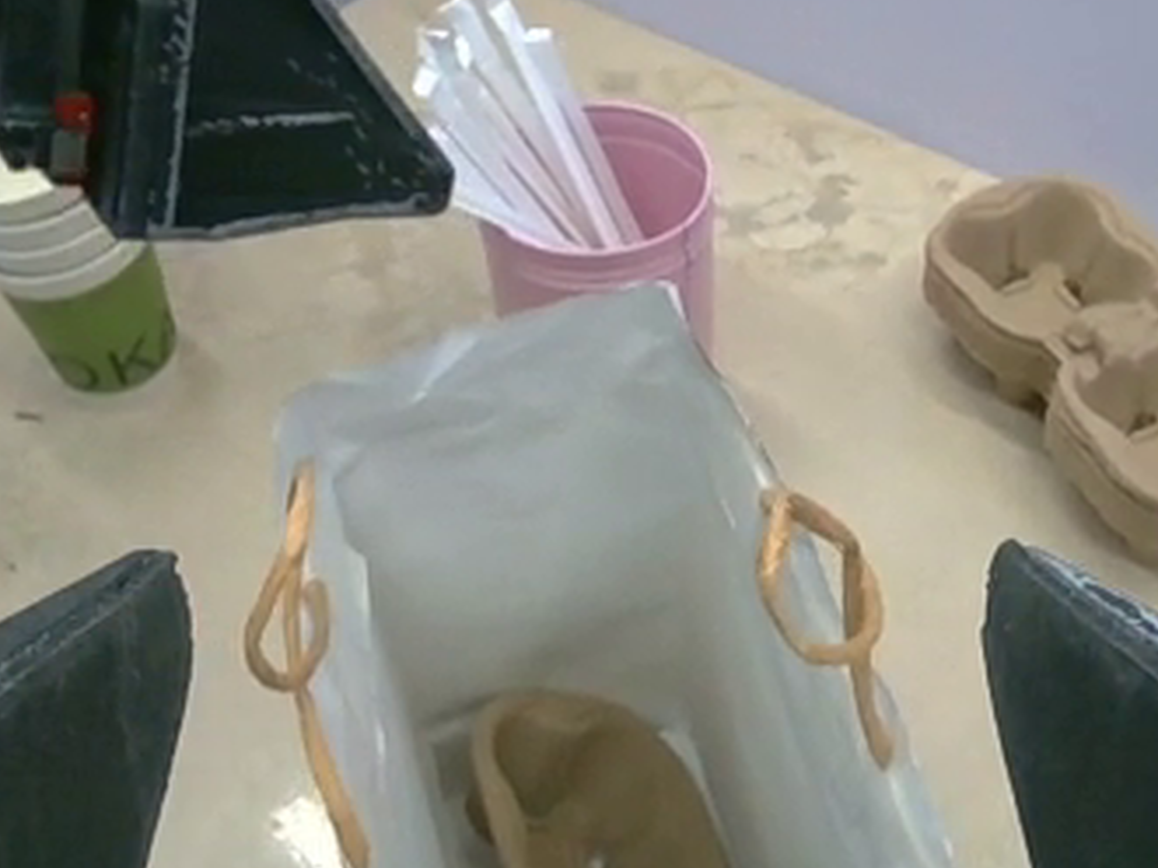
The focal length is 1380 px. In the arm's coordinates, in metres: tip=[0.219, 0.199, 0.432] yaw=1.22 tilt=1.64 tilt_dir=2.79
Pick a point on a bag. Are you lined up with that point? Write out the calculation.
Bag: pixel (540, 498)
Going straight down, the gripper lands: below the image
Offset right in the image ≈ -0.034 m
Offset up in the image ≈ 0.200 m
Image right, in the arm's axes = (cos(yaw), sin(yaw)) = (cos(1.22), sin(1.22)) = (0.344, 0.939)
Image up, in the arm's axes = (-sin(yaw), cos(yaw)) = (-0.939, 0.344)
Move = offset right × image right + offset up × image up = -0.034 × (0.344, 0.939) + 0.200 × (-0.939, 0.344) = (-0.199, 0.037) m
Goal = tip + move = (0.219, 0.199) + (-0.199, 0.037) = (0.020, 0.236) m
Length of the move = √((-0.199)² + 0.037²) = 0.202 m
Lined up (within 0.02 m)? 0.202 ≥ 0.02, so no
